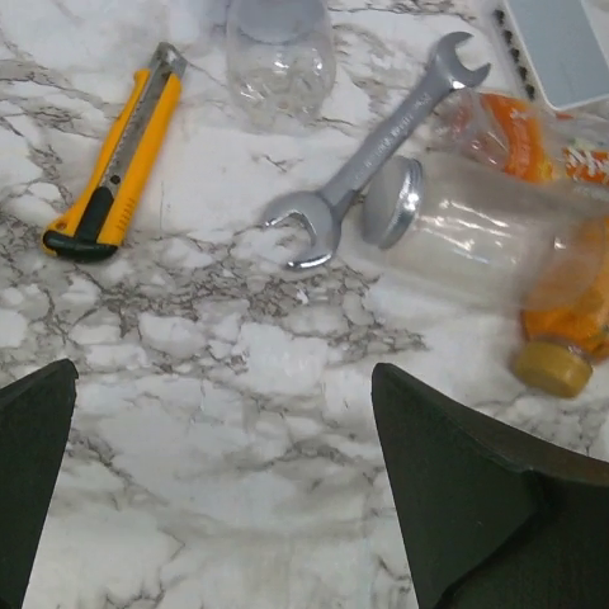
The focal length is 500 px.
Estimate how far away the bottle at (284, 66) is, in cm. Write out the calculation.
True size ≈ 6.9 cm
Edges: (227, 66), (335, 66)
Apparent size = 335 - 227 = 108 px
Distance = focal length * true size / apparent size = 500 * 6.9 / 108 = 31.9 cm
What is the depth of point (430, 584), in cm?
10.3
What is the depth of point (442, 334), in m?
0.327
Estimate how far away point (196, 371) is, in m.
0.290
